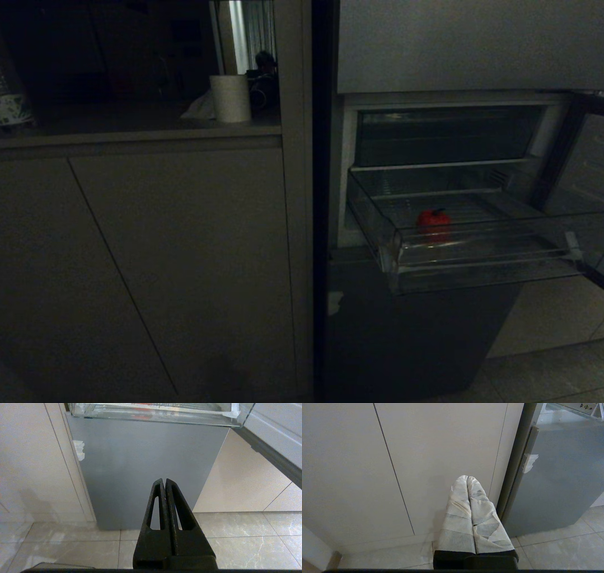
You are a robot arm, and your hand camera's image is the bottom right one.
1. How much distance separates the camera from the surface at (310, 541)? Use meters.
Around 0.831 m.
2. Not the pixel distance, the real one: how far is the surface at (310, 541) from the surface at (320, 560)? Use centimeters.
Around 13.6 cm.
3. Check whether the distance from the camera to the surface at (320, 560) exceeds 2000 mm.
No.
